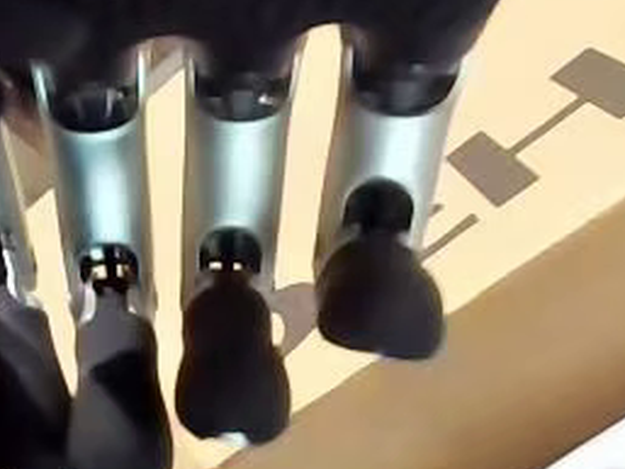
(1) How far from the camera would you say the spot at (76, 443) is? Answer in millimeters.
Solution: Close to 95 millimeters.
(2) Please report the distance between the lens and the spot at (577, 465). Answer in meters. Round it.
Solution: It's 0.23 meters away.
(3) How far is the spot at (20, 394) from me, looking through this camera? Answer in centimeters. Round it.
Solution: I'd say 10 centimeters.
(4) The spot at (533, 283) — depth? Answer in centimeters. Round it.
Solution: That's 22 centimeters.
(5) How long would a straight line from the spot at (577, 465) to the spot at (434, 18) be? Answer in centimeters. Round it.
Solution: About 17 centimeters apart.
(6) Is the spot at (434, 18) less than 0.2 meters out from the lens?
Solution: Yes.
